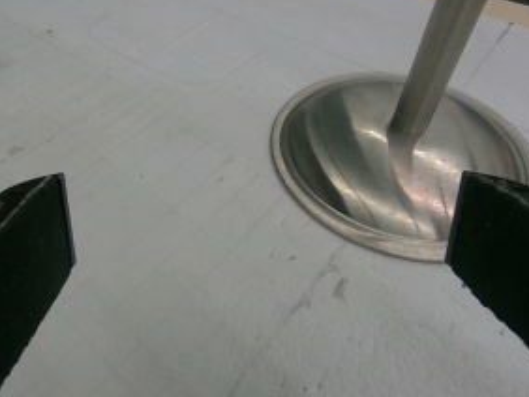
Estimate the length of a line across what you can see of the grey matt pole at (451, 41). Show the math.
Physical size ≈ 1.9 cm
Opposite edges: (426, 29), (465, 48)
Size in the image = √((465 - 426)² + (48 - 29)²) = 43 px
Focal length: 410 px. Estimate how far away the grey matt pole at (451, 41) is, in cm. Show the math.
Depth = focal length × physical size / size in the image = 410 × 1.9 / 43 = 18.1 cm
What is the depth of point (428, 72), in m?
0.194
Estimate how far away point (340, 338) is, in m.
0.164
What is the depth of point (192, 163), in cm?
23.4
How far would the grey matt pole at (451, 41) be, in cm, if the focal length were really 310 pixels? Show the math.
Depth = focal length × physical size / size in the image = 310 × 1.9 / 43 = 13.7 cm
